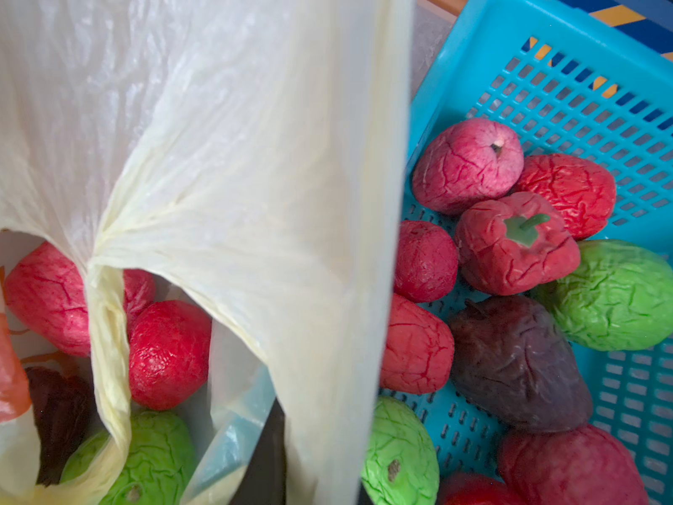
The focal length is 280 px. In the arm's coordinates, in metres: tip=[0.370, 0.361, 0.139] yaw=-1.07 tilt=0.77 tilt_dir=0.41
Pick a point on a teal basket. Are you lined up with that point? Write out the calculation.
Teal basket: pixel (532, 67)
Going straight down, the gripper lands at: (303, 409)
Gap right in the picture ≈ 0.175 m
Gap up in the picture ≈ 0.205 m
Picture right, in the arm's axes = (cos(yaw), sin(yaw)) = (cos(-1.07), sin(-1.07)) = (0.480, -0.877)
Picture up, in the arm's axes = (-sin(yaw), cos(yaw)) = (0.877, 0.480)
Move = gap right * picture right + gap up * picture up = 0.175 * (0.480, -0.877) + 0.205 * (0.877, 0.480) = (0.264, -0.055) m
New position = tip + move = (0.370, 0.361) + (0.264, -0.055) = (0.634, 0.306) m
Distance to move = sqrt(0.264^2 + (-0.055)^2) = 0.270 m
Lined up (within 0.02 m)? 0.270 >= 0.02, so no
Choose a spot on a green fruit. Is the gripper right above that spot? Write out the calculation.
Green fruit: pixel (400, 469)
Going straight down, the gripper lands at: (303, 409)
Gap right in the picture ≈ 0.058 m
Gap up in the picture ≈ -0.040 m
Picture right, in the arm's axes = (cos(yaw), sin(yaw)) = (cos(-1.07), sin(-1.07)) = (0.480, -0.877)
Picture up, in the arm's axes = (-sin(yaw), cos(yaw)) = (0.877, 0.480)
Move = gap right * picture right + gap up * picture up = 0.058 * (0.480, -0.877) + (-0.040) * (0.877, 0.480) = (-0.007, -0.070) m
New position = tip + move = (0.370, 0.361) + (-0.007, -0.070) = (0.363, 0.291) m
Distance to move = sqrt((-0.007)^2 + (-0.070)^2) = 0.070 m
Lined up (within 0.02 m)? 0.070 >= 0.02, so no
